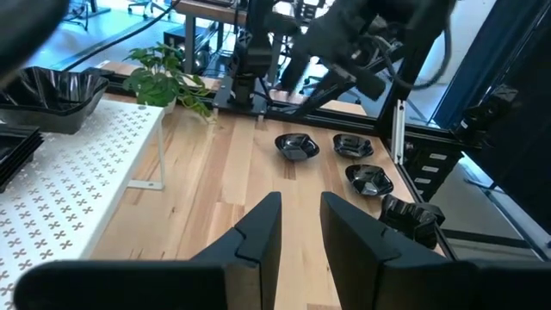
I'd like the distance from the camera to point (331, 112).
A. 0.73 m
B. 0.22 m
C. 0.12 m
D. 0.40 m
A

Depth of point (497, 174) from the viewer?
A. 1.02 m
B. 4.24 m
C. 0.50 m
D. 2.08 m
D

From point (496, 43), how far is point (331, 112)?
A. 1.17 m
B. 2.46 m
C. 3.58 m
D. 1.69 m
B

What's the range from the camera to point (496, 43)?
A. 2.31 m
B. 1.35 m
A

How far are point (520, 189) and point (213, 15) from each other?
A. 0.66 m
B. 2.34 m
C. 1.24 m
D. 0.35 m
B

